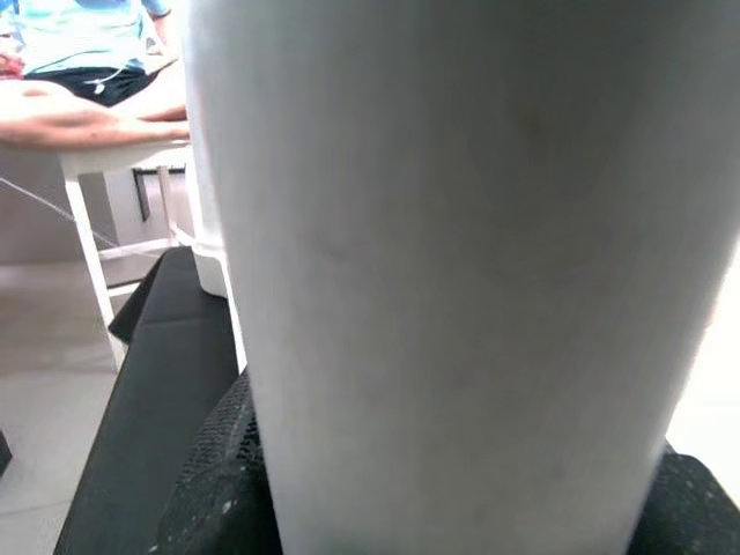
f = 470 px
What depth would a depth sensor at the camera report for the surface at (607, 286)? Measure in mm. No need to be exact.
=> About 45 millimetres.
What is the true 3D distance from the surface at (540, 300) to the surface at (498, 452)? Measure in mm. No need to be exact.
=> About 20 millimetres.
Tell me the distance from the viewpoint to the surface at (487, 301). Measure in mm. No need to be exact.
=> About 46 millimetres.
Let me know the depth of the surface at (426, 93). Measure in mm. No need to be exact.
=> About 39 millimetres.
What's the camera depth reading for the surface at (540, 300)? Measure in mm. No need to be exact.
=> About 45 millimetres.
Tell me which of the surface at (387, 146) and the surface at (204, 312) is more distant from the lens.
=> The surface at (204, 312).
